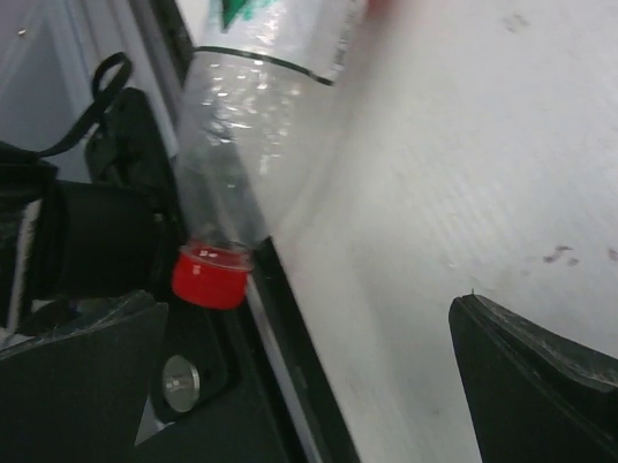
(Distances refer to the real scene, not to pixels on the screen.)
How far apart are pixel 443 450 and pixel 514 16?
0.16 meters

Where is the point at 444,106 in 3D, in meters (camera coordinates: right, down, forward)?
(0.052, -0.048, 0.191)

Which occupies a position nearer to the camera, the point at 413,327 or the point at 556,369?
the point at 556,369

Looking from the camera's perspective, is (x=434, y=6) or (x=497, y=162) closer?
(x=497, y=162)

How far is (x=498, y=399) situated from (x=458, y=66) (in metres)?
0.13

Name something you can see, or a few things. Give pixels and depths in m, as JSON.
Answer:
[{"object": "dark rail", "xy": [223, 426], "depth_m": 0.253}, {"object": "red-capped bottle", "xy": [228, 160], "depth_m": 0.198}]

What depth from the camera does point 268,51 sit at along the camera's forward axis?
182mm

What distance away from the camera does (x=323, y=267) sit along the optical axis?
0.22 metres

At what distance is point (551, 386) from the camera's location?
3.45 inches

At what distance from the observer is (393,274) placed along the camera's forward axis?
0.659 ft

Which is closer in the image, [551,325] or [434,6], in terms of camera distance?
[551,325]

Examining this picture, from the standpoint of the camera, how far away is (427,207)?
0.633 feet

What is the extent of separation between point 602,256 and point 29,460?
15.7 cm

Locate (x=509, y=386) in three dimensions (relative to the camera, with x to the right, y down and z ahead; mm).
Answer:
(43, 33, 106)

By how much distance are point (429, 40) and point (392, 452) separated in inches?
6.41

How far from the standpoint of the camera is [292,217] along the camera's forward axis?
0.784 feet

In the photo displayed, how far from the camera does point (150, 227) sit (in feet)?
0.88

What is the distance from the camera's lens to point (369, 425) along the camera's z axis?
0.20 meters
